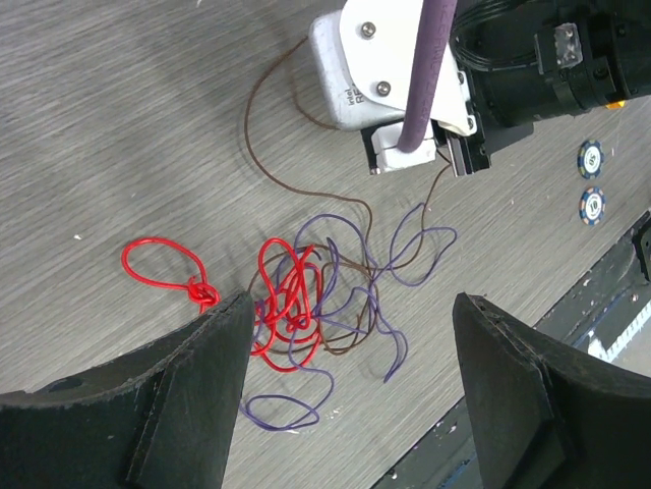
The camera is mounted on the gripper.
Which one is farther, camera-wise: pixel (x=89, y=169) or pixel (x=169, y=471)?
That's pixel (x=89, y=169).
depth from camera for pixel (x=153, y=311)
Maybe 0.274m.
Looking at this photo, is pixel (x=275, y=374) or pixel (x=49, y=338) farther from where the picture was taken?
Pixel (x=275, y=374) is farther.
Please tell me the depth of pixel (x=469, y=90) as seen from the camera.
Looks like 0.193m.
